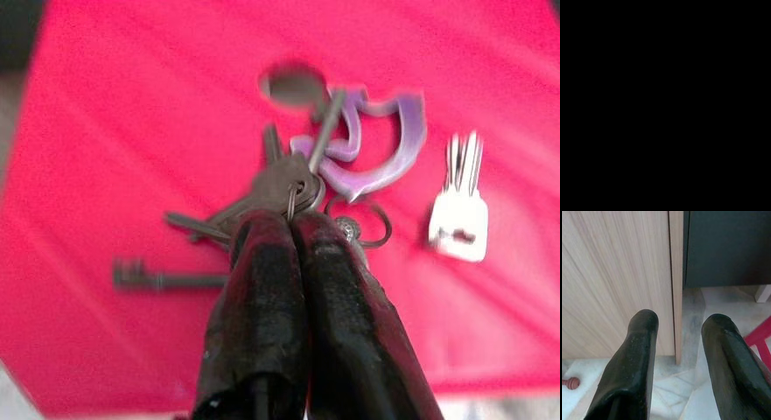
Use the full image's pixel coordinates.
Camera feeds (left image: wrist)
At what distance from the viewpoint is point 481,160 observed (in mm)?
131

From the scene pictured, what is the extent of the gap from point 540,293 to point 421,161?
0.193 ft

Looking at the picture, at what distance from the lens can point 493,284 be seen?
117 mm

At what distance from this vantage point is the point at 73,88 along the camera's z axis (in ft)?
0.52

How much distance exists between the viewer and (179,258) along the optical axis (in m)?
0.13

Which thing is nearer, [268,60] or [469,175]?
[469,175]

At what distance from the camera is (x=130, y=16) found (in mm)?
167

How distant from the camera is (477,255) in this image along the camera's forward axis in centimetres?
11.9

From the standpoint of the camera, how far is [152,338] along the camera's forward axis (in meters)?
0.12

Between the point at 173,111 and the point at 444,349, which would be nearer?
the point at 444,349

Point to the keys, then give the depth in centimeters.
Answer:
(286, 187), 12.1 centimeters

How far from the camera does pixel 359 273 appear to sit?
6.5cm

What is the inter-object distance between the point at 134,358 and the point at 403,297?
9.4cm

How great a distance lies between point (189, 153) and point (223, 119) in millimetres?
20

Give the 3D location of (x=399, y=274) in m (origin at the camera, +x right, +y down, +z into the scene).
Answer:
(0.042, 0.024, 0.121)

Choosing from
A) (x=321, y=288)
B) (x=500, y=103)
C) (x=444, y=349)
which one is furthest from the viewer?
(x=500, y=103)

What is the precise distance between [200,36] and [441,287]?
0.15 m

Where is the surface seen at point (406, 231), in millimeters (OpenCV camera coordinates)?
(46, 10, 125)
